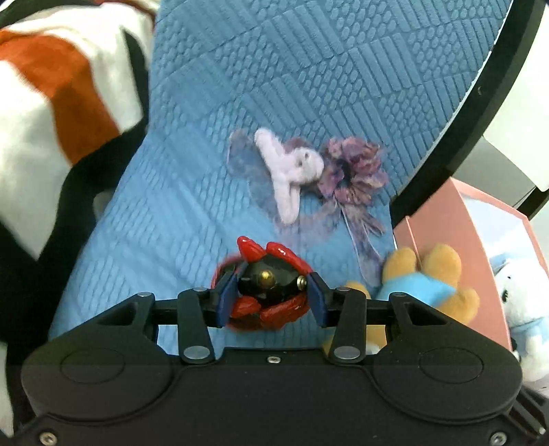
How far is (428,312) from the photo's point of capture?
0.067m

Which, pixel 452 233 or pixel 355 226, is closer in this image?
pixel 452 233

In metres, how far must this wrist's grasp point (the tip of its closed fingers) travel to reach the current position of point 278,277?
0.006

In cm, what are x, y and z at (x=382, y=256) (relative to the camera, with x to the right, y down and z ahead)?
(14.1, 3.5, 24.4)

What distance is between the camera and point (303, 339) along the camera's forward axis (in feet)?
0.560

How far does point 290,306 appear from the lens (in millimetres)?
132

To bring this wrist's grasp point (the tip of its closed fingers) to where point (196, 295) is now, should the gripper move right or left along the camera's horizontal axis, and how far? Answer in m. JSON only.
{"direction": "left", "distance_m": 0.035}

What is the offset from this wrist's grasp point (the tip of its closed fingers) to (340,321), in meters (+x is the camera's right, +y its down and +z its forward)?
(0.026, 0.000, -0.059)

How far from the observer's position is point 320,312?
0.318ft

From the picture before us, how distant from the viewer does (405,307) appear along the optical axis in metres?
0.073

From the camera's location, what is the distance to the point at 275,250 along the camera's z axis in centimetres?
14.2

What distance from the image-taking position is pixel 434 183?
21.1cm

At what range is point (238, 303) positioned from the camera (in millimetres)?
131

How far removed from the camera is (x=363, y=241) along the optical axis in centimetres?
24.8

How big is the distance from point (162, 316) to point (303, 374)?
0.227ft

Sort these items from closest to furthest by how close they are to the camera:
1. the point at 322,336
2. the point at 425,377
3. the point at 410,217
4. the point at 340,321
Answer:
the point at 425,377, the point at 340,321, the point at 322,336, the point at 410,217

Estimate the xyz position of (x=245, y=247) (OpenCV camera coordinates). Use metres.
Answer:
(-0.017, 0.013, 0.140)

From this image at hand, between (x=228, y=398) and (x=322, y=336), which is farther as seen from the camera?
(x=322, y=336)

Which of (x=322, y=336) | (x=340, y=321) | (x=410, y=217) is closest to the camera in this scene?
(x=340, y=321)

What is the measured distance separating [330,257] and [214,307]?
6.37 inches

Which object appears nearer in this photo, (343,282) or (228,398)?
(228,398)

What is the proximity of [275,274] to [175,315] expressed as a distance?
0.068 metres

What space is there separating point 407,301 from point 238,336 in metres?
0.132

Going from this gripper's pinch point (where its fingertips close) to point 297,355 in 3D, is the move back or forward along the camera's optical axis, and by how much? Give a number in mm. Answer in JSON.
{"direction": "back", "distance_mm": 75}

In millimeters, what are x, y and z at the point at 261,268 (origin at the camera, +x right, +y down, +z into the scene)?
(-6, 26, 135)

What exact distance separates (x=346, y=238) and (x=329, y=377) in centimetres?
21.6

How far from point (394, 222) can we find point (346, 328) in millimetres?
265
